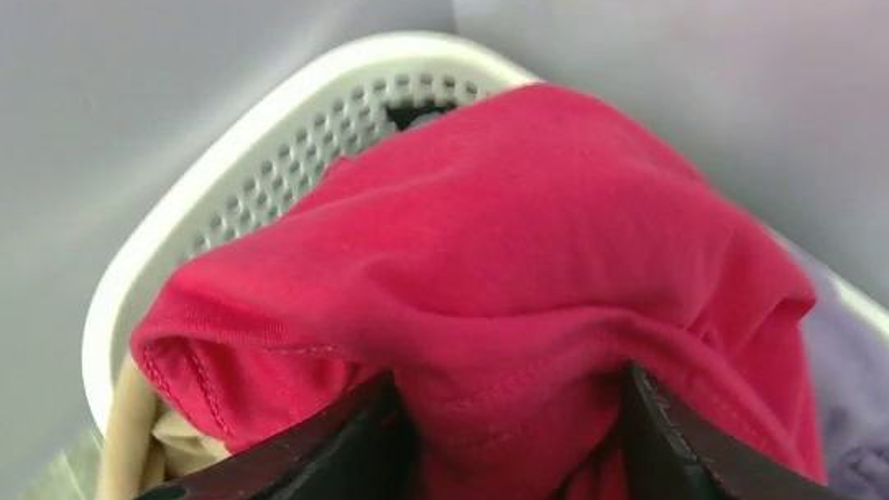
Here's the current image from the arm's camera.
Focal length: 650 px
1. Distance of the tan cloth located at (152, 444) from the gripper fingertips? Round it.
Around 15 centimeters.
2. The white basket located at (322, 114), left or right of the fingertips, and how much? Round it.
Left by 10 centimeters.
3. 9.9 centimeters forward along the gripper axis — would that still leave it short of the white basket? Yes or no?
Yes.
